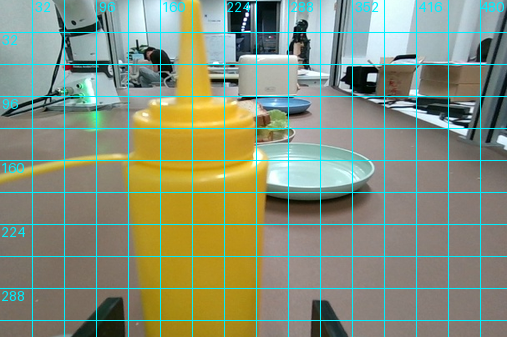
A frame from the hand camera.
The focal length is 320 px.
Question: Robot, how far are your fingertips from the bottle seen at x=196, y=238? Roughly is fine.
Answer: approximately 9cm

